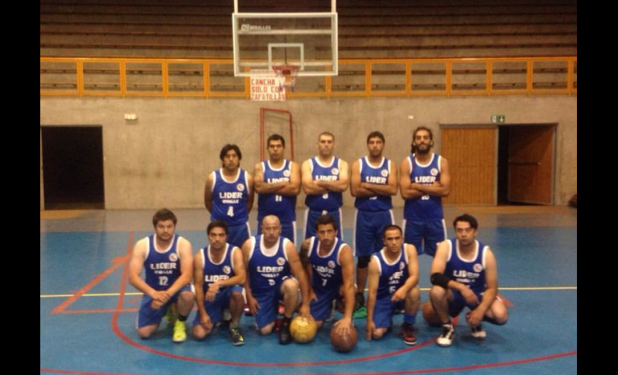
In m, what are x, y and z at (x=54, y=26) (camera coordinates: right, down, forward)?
(-7.37, -4.64, 15.16)

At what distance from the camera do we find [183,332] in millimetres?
4848

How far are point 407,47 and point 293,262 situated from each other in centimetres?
1188

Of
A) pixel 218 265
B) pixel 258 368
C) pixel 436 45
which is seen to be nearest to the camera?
pixel 258 368

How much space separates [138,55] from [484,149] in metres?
10.2

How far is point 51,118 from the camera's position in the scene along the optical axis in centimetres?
1375

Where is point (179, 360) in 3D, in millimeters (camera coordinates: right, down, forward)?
(-1082, 1446, 4391)

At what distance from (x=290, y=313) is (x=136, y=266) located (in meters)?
1.50

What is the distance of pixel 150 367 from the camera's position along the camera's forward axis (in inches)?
167

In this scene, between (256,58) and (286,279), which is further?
(256,58)

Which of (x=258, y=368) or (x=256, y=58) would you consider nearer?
(x=258, y=368)

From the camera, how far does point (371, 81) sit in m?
14.7

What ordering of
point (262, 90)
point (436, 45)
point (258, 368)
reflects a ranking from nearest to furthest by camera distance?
1. point (258, 368)
2. point (262, 90)
3. point (436, 45)

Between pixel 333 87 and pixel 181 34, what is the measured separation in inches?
186

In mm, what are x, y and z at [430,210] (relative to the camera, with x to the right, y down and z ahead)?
(1330, 252, 5758)

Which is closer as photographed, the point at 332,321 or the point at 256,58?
the point at 332,321

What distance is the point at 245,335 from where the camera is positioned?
5.01 metres

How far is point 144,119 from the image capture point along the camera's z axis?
1393 cm

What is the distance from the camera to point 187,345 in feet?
15.5

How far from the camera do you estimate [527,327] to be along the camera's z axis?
5141 millimetres

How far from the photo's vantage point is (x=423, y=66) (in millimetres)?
14898

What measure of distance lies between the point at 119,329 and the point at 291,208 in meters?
2.21

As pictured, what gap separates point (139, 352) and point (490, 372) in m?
2.93
